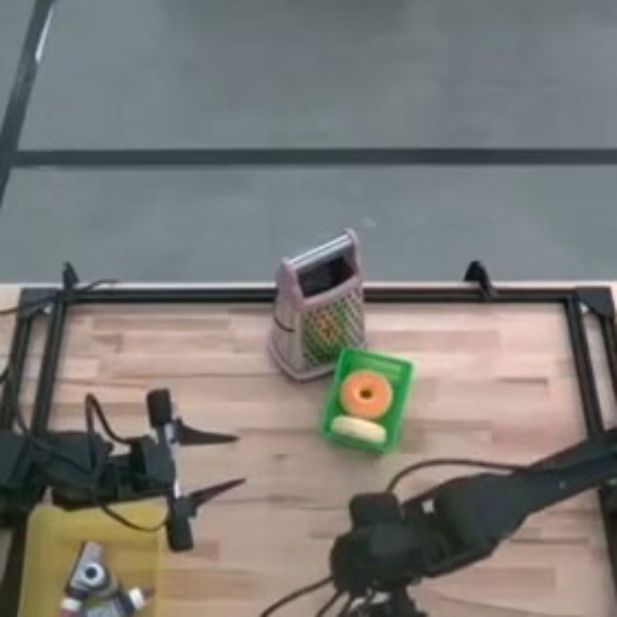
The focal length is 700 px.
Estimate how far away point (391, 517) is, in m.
0.84
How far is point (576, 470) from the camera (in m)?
0.65
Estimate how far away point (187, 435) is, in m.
0.81
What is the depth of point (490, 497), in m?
0.67
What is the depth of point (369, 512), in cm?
83.6
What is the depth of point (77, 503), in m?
0.78
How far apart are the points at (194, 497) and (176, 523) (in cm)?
3.5
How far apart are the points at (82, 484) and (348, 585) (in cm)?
30.1
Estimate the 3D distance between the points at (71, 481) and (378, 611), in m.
0.38
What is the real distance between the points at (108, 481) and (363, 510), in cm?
29.8
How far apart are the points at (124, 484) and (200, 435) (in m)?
0.10
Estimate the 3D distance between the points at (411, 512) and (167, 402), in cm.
30.2
